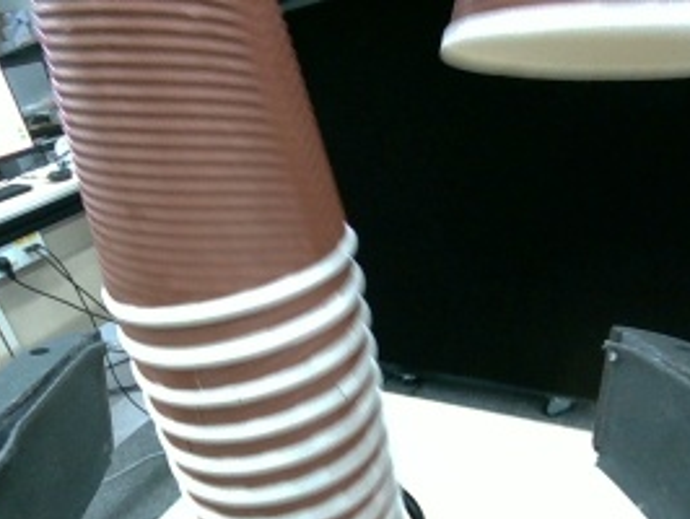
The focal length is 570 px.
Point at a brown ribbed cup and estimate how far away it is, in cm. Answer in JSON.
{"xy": [206, 188], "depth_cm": 15.0}
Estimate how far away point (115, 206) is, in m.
0.155
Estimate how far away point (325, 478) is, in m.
0.191
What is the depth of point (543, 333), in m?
0.534
